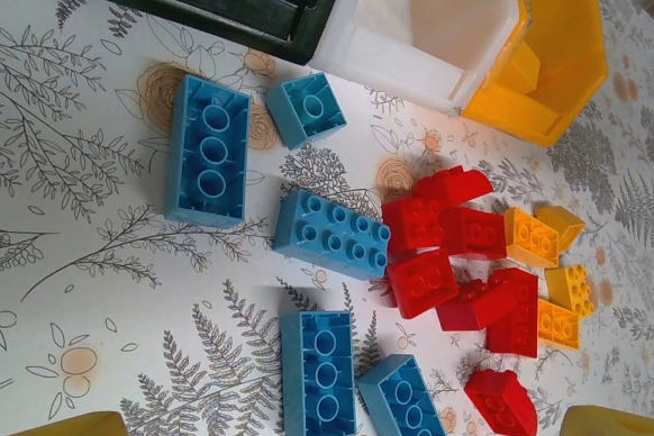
In normalised coordinates running from -1 at the left edge to +1 at the right edge, is the blue rectangular plastic brick at pixel x=211, y=116's horizontal coordinate negative or positive?
negative

Tapping the blue rectangular plastic brick at pixel x=211, y=116 on its left side as the camera sees it: will that move the blue rectangular plastic brick at pixel x=211, y=116 away from the square blue lego at pixel x=318, y=397?
no

Moving your eyes upward from the bottom of the picture, which do you hit first: the square blue lego at pixel x=318, y=397 or the blue rectangular plastic brick at pixel x=211, y=116?
the square blue lego

